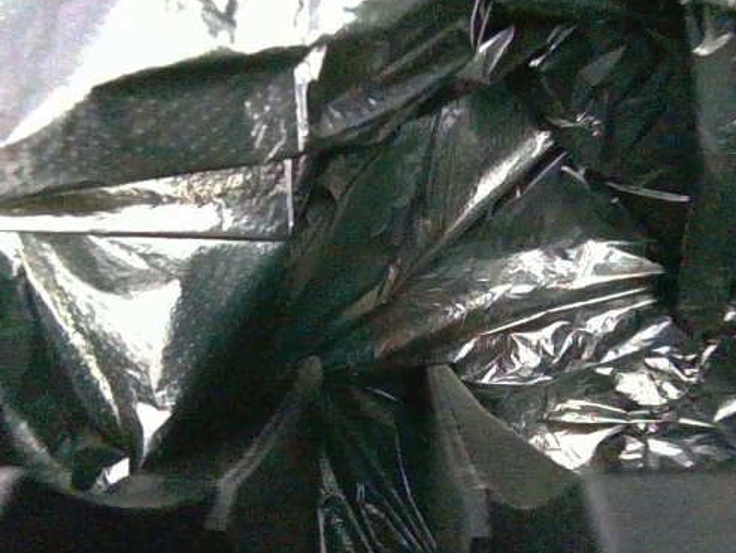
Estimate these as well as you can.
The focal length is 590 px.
<question>Need depth of the surface at (x=181, y=256) from the camera.</question>
<answer>8.5 cm.</answer>
<question>How far into the scene is the surface at (x=109, y=281), counting from the camera?</question>
<answer>8.6 cm.</answer>
<question>depth of the surface at (x=82, y=39)</question>
<answer>7.1 cm.</answer>
<question>What distance is the surface at (x=15, y=81) from the camera at?</question>
<answer>7.2 cm.</answer>
<question>Give me the range from the camera to the surface at (x=335, y=522).</question>
<answer>12.7 cm.</answer>
<question>I'm wondering how far the surface at (x=109, y=281) is from the surface at (x=181, y=256).</question>
<answer>1.1 cm.</answer>
<question>Please report the distance between the lens and the surface at (x=93, y=256).</question>
<answer>8.6 cm.</answer>
<question>Using depth, how far is the surface at (x=15, y=81) from the surface at (x=335, y=522)?</question>
<answer>10.1 cm.</answer>
